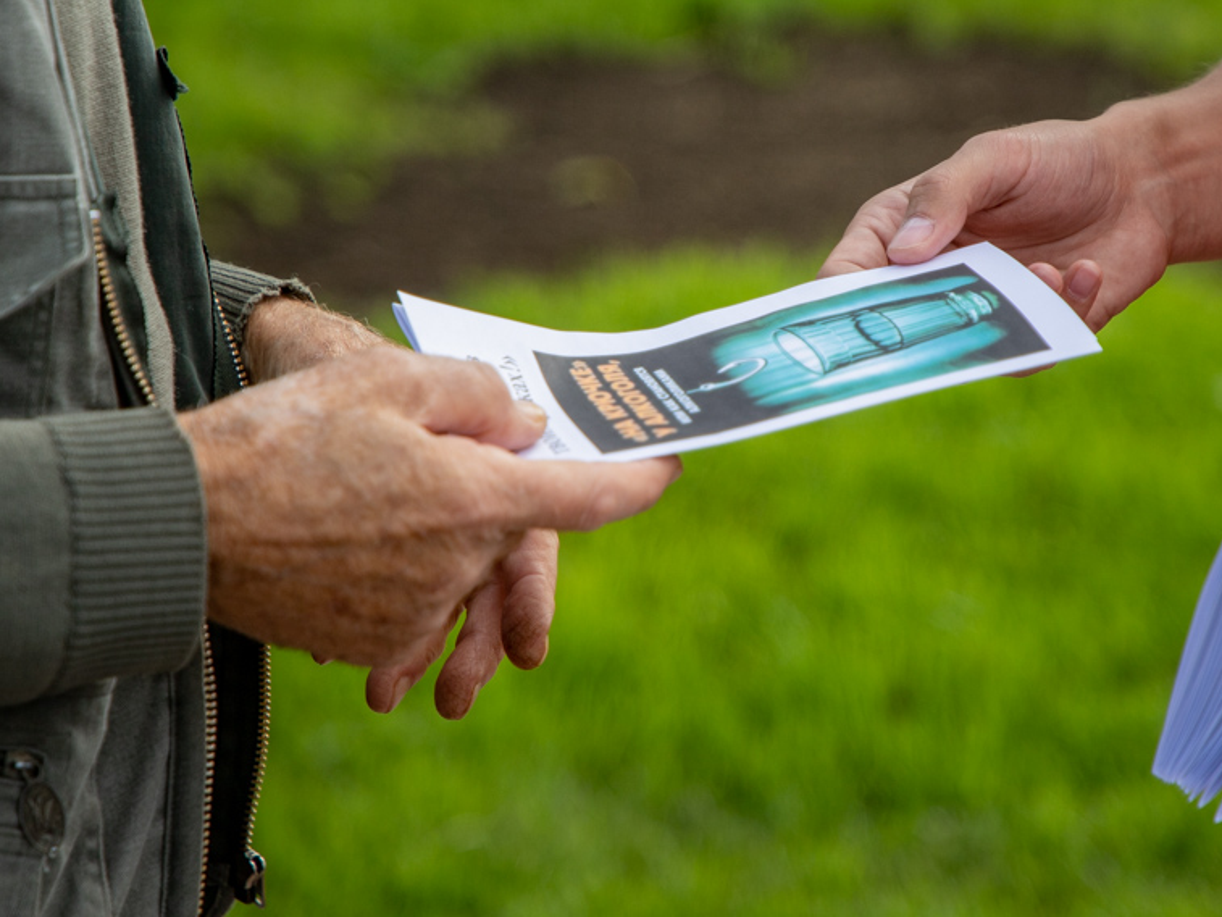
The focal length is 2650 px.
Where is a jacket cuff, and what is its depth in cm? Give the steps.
Location: (131, 544)
Edges: (128, 410), (136, 674)
Apparent size = √((136 − 128)² + (674 − 410)²) = 264 px
Actual size ≈ 7.9 cm
Distance from the camera = focal length × actual size ÷ apparent size = 2650 × 7.9 ÷ 264 = 79.3 cm
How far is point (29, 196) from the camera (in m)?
0.801
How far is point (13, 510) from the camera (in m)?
0.776
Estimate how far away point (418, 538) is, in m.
0.834
